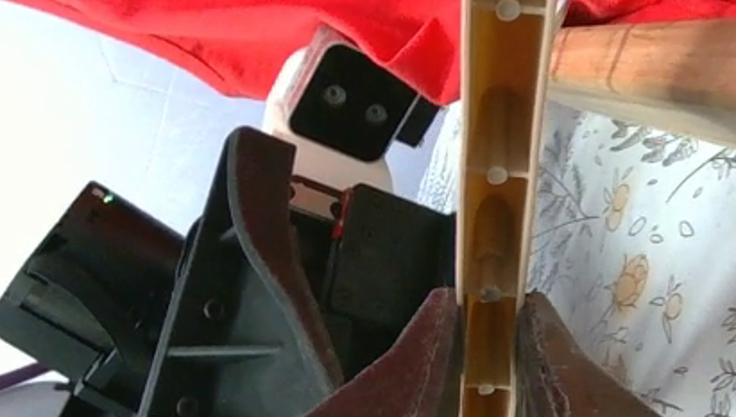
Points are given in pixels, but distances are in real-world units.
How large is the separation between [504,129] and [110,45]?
583mm

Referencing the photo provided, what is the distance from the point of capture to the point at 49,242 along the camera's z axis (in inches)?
12.54

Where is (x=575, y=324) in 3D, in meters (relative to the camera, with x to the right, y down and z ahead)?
(0.075, 0.042, 0.271)

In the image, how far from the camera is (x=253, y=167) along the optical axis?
9.98 inches

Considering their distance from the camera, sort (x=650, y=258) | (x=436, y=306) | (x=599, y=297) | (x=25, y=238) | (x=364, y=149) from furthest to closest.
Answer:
(x=25, y=238), (x=364, y=149), (x=599, y=297), (x=650, y=258), (x=436, y=306)

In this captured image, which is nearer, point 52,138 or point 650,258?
point 650,258

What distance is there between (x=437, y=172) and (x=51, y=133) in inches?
12.09

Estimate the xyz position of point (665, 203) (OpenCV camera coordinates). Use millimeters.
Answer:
(94, -2, 235)

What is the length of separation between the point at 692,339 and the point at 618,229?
68mm

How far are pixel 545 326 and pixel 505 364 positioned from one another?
18mm

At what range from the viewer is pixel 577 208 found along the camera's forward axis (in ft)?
0.99

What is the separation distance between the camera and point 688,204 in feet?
0.72

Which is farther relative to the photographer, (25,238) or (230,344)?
(25,238)

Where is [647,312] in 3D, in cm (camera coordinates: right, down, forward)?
(8.4, 3.1, 22.4)

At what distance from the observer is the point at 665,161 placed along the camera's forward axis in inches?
9.58

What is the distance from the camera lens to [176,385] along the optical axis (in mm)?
236

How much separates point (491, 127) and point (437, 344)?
0.103 feet

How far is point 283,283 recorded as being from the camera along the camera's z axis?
0.700ft

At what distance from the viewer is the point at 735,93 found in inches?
4.64

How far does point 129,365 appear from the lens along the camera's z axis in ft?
1.08

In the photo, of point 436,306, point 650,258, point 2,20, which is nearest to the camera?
point 436,306

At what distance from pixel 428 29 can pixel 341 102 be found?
0.146ft

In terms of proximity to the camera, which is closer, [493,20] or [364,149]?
[493,20]
